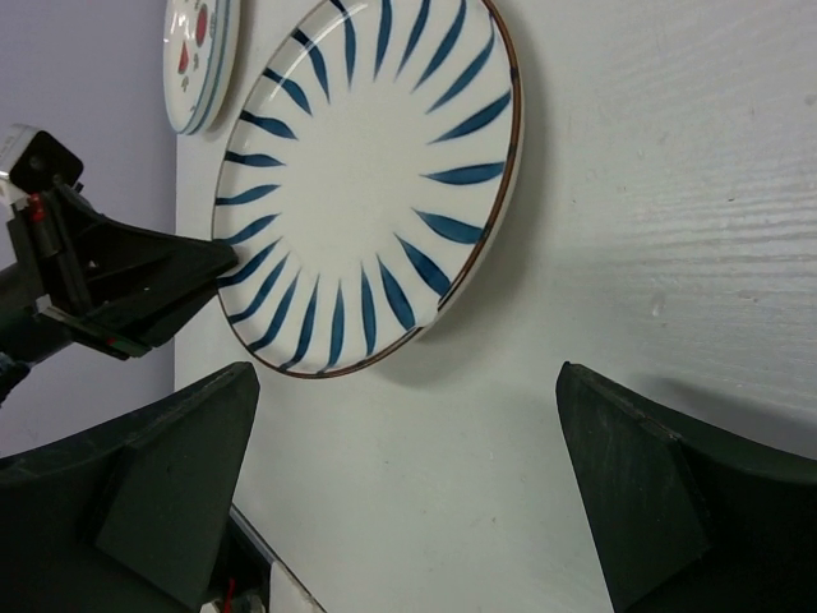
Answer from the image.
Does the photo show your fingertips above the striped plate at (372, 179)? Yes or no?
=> No
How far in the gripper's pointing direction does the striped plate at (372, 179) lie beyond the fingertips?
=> 0.133 m
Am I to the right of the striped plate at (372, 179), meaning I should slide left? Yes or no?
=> Yes
